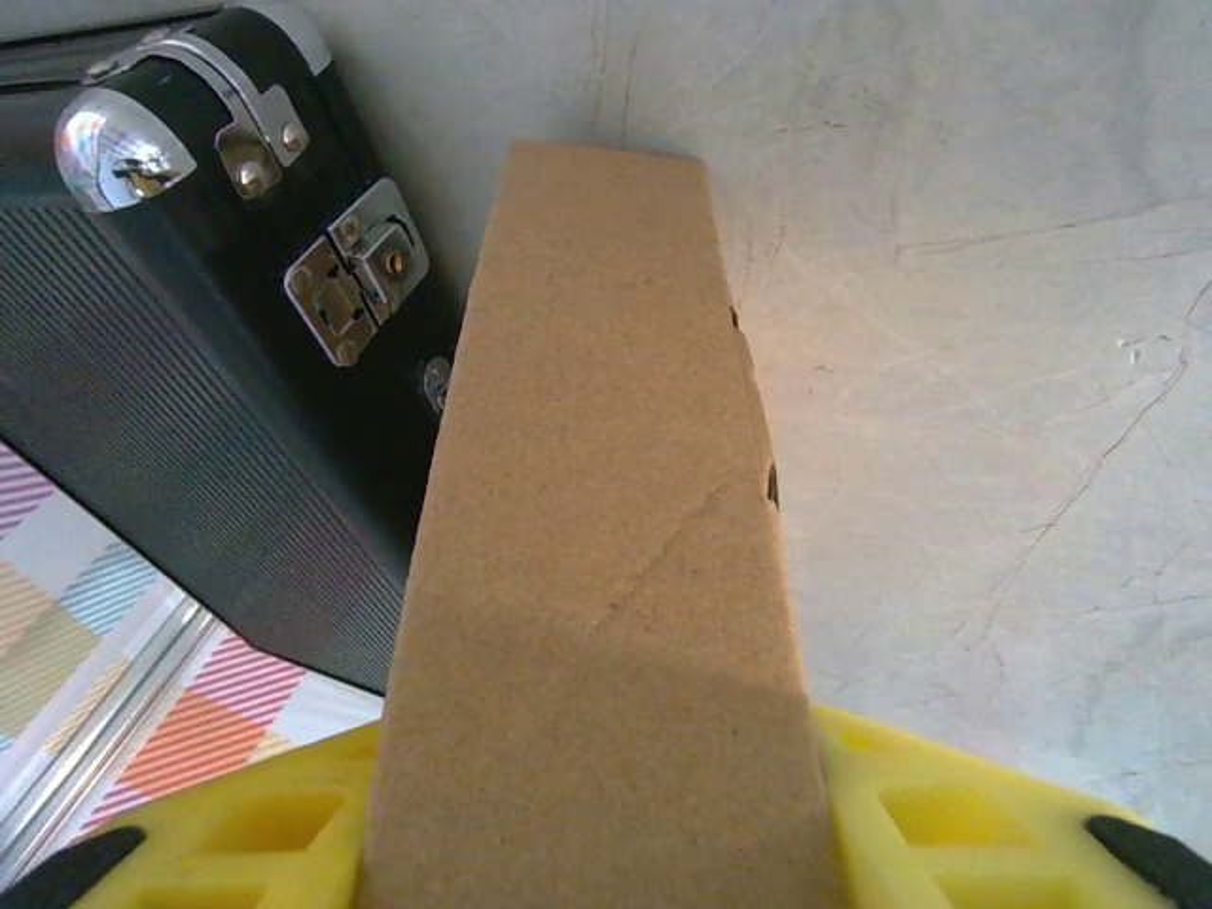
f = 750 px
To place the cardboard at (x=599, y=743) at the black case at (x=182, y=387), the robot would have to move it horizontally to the left in the image.
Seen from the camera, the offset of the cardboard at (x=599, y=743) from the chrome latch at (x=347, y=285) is 56 mm to the right, 65 mm down and 99 mm back.
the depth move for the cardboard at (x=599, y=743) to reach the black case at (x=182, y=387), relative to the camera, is farther
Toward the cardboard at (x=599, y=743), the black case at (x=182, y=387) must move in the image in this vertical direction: down.
